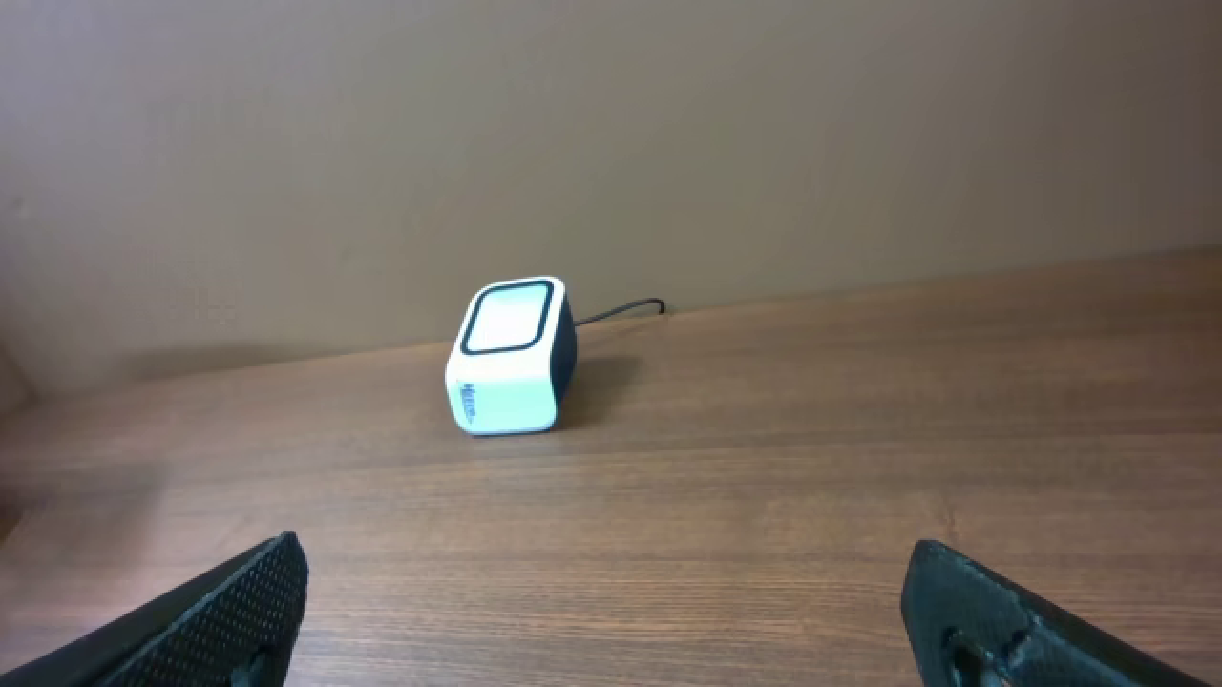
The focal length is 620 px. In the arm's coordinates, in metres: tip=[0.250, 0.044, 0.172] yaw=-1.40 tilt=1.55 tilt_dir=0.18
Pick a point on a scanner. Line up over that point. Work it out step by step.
Scanner: pixel (508, 357)
Where the gripper would land: below the picture
Gap right in the picture ≈ -0.106 m
Gap up in the picture ≈ 0.354 m
Picture right, in the arm's axes = (cos(yaw), sin(yaw)) = (cos(-1.40), sin(-1.40)) = (0.170, -0.985)
Picture up, in the arm's axes = (-sin(yaw), cos(yaw)) = (0.985, 0.170)
Move = gap right × picture right + gap up × picture up = -0.106 × (0.170, -0.985) + 0.354 × (0.985, 0.170) = (0.331, 0.165) m
Goal = tip + move = (0.250, 0.044) + (0.331, 0.165) = (0.581, 0.209) m
Distance to move = √(0.331² + 0.165²) = 0.370 m
Already lined up (within 0.02 m)? 0.370 ≥ 0.02, so no
